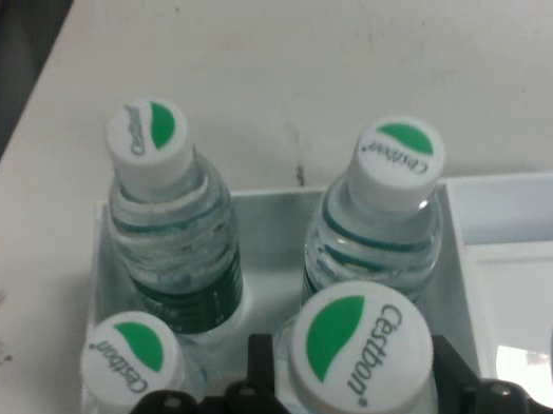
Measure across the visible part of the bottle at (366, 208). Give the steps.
True span: about 4.9 cm
Edge pixels: (318, 207), (440, 211)
Apparent span = sqrt((440 - 318)^2 + (211 - 207)^2) = 122 px
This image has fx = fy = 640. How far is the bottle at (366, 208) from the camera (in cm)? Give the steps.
Distance from the camera = focal length * true span / apparent span = 640 * 4.9 / 122 = 25.7 cm
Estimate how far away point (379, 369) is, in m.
0.153
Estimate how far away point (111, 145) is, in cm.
23.4
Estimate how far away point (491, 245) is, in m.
0.327
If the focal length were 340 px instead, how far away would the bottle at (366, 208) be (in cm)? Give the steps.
Distance from the camera = focal length * true span / apparent span = 340 * 4.9 / 122 = 13.7 cm
